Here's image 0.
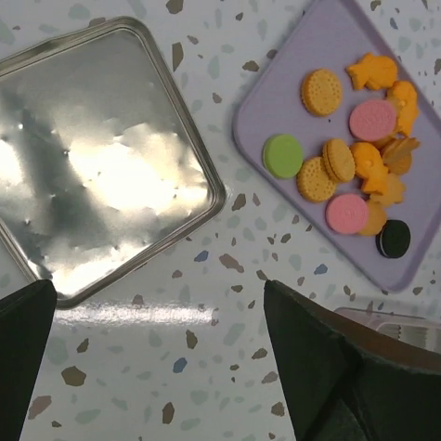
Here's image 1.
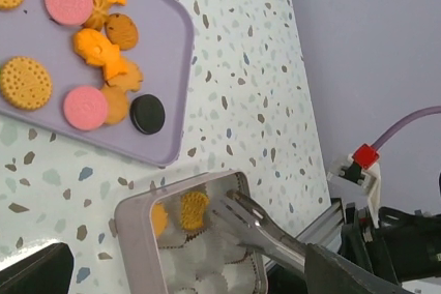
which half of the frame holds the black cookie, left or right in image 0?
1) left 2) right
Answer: 2)
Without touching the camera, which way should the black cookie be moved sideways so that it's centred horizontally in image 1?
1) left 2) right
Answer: 2)
